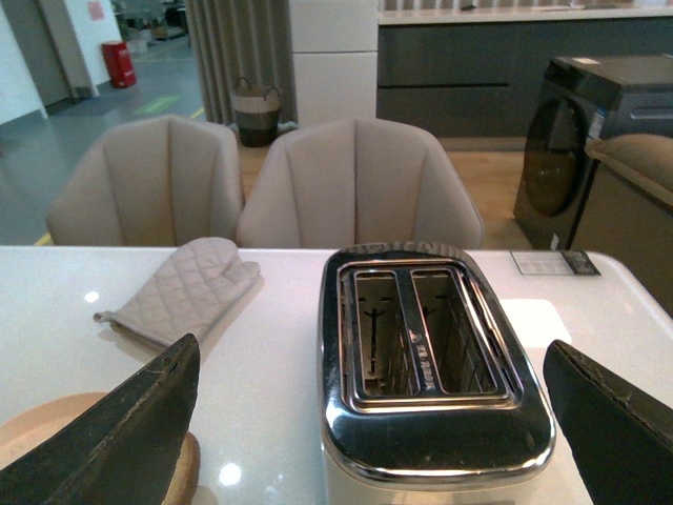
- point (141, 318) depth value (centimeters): 57
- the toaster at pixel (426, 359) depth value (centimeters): 30
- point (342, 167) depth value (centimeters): 90
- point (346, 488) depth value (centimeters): 27
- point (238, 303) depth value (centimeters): 65
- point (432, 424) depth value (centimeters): 26
